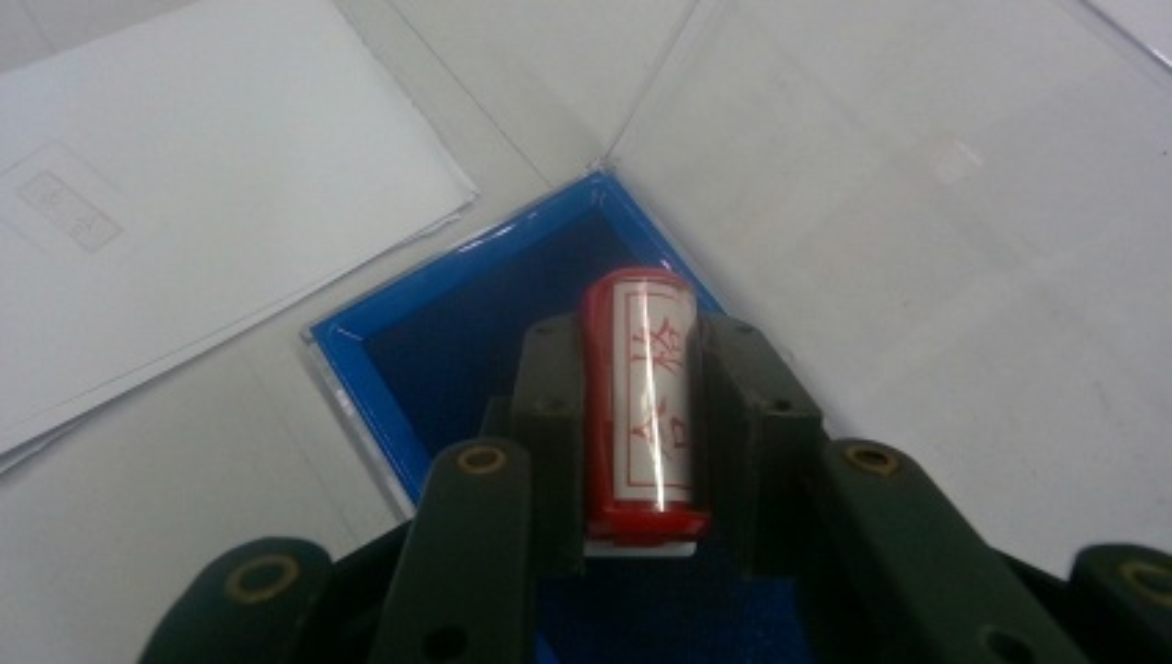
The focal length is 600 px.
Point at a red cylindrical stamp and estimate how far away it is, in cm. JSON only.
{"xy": [639, 330], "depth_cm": 9.3}
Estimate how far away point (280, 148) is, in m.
0.167
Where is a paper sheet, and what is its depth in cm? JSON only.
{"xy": [225, 161], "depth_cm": 16.3}
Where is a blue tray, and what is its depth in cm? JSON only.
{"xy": [421, 344], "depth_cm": 13.5}
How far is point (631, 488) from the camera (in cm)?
8.3
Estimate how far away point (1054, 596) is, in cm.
6.0
